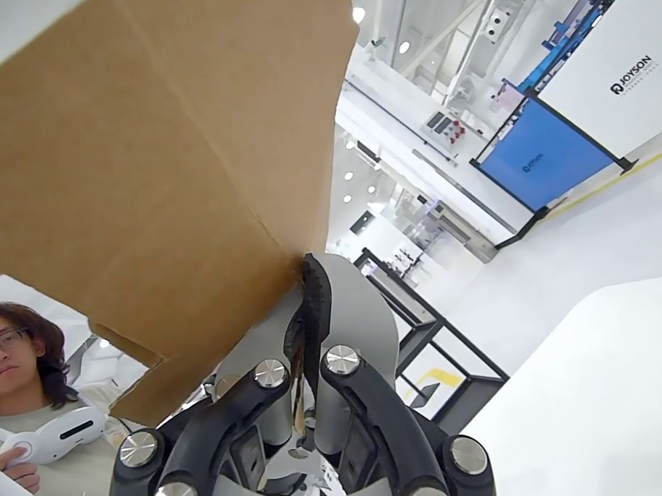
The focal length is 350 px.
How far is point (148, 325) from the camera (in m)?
0.083
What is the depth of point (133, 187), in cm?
6.7
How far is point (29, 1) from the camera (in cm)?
250.3
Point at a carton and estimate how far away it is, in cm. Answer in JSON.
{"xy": [126, 118], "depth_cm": 6.1}
